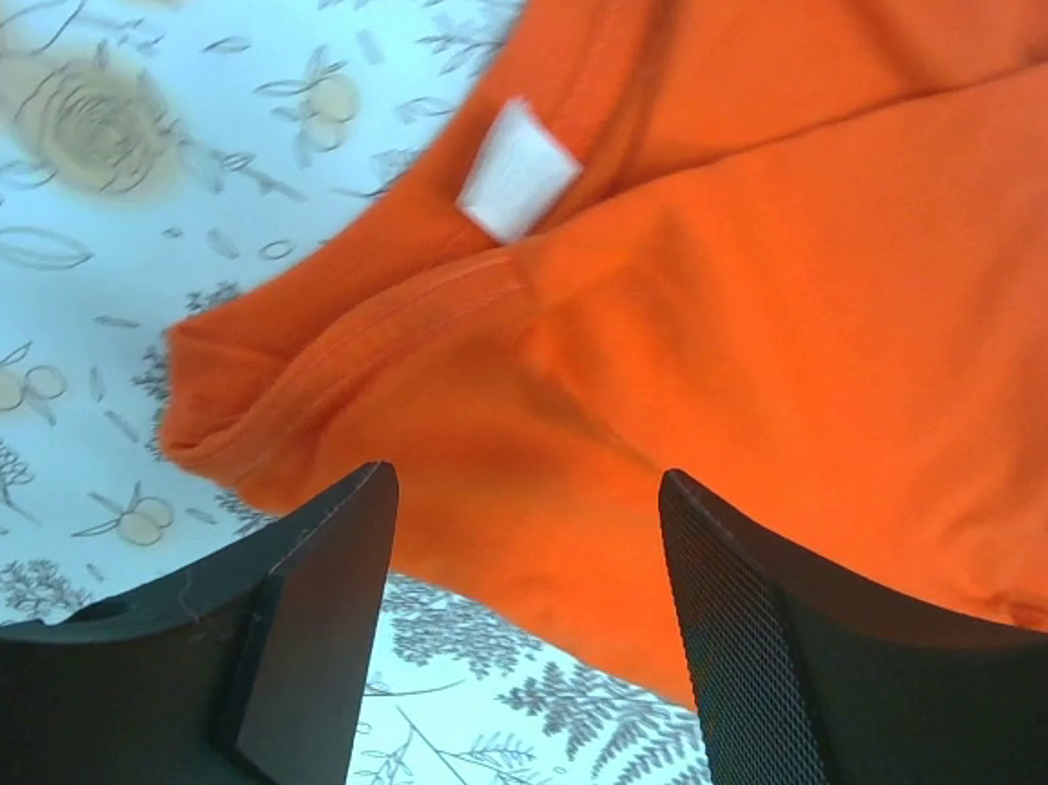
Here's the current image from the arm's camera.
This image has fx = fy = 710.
### Would the centre of the photo get closer to the orange cloth located at <822, 283> if the orange cloth located at <822, 283> were nudged slightly leftward?
(A) yes (B) no
A

### Is the pixel column number of the orange cloth located at <822, 283> lower than that of the image's centre column?
(A) no (B) yes
A

